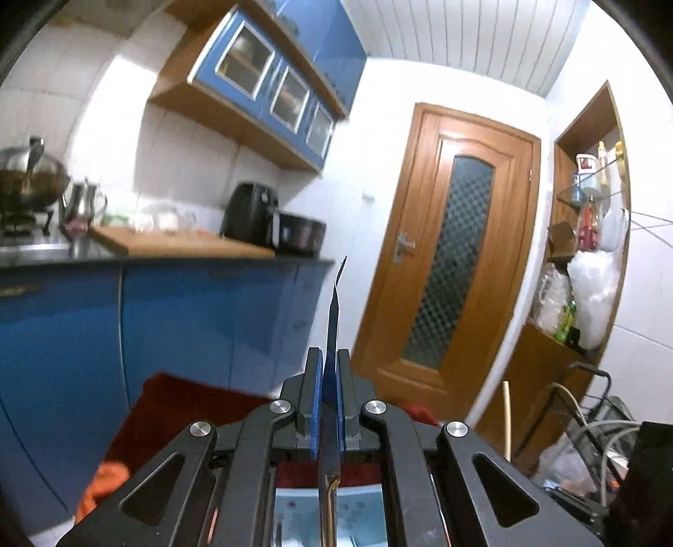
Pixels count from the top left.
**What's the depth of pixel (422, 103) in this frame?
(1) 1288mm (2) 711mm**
(1)

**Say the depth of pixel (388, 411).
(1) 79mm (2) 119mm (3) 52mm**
(1)

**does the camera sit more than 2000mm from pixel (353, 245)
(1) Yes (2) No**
(2)

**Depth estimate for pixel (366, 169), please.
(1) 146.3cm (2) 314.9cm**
(1)

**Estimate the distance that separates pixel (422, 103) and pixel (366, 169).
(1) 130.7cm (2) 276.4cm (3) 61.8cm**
(3)

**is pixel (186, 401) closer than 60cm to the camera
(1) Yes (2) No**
(1)

